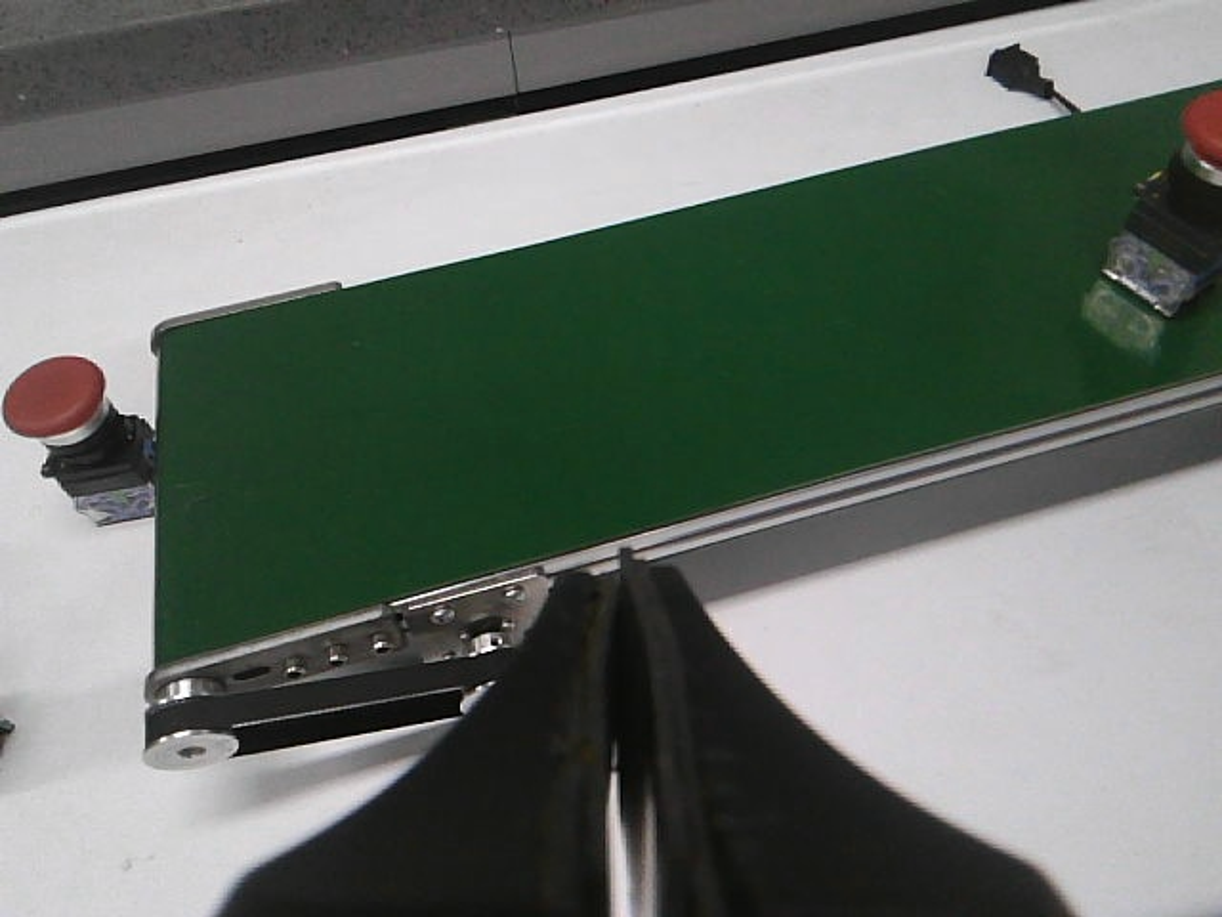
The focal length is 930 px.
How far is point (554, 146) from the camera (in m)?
0.547
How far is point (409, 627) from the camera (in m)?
0.316
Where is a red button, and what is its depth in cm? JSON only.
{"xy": [58, 396], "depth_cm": 36.5}
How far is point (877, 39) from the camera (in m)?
0.592
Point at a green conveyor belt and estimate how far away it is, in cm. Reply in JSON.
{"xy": [409, 434], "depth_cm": 35.2}
